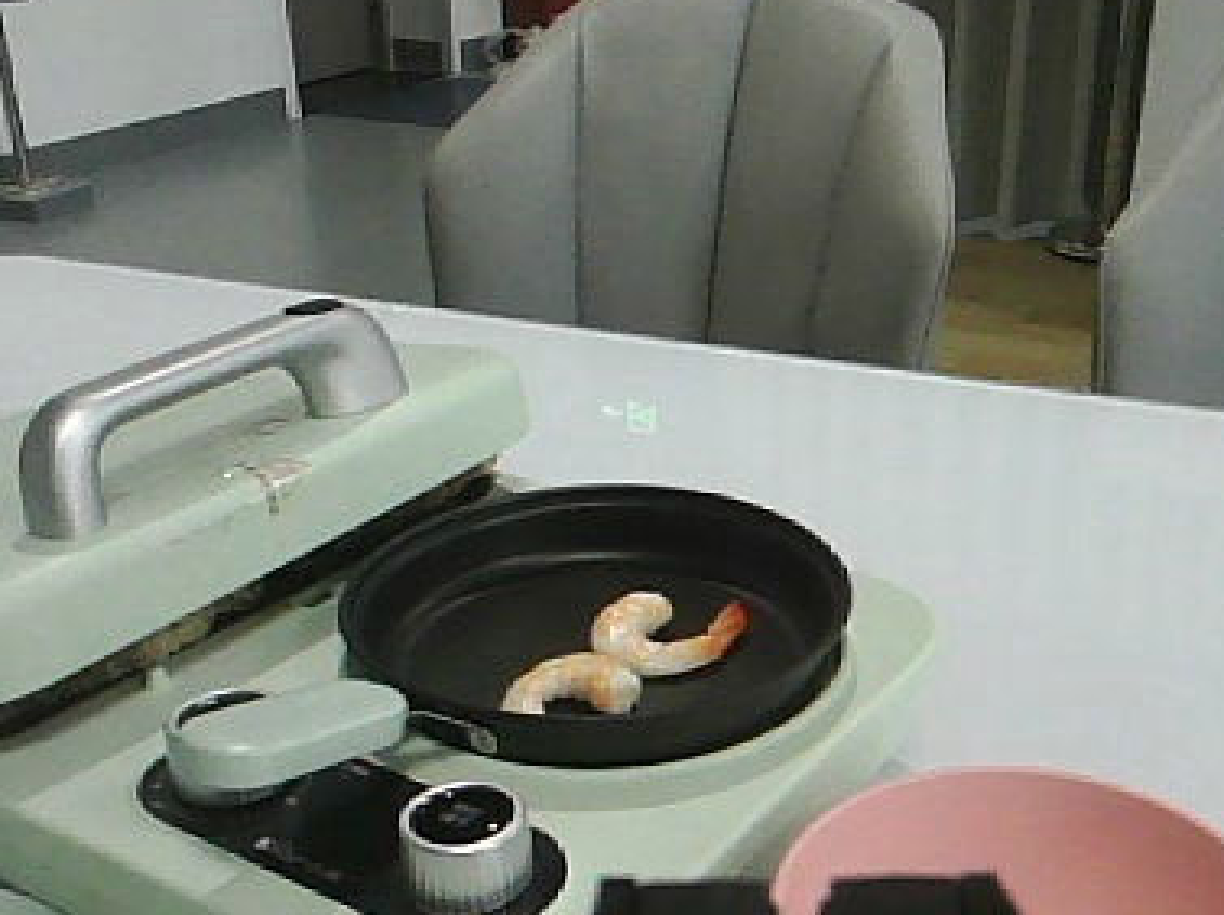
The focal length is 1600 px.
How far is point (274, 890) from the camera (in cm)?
40.1
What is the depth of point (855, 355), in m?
1.313
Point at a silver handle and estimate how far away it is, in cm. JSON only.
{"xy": [329, 345], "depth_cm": 53.3}
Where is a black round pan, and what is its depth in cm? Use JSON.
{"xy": [495, 588], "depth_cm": 56.1}
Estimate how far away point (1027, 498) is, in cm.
78.2
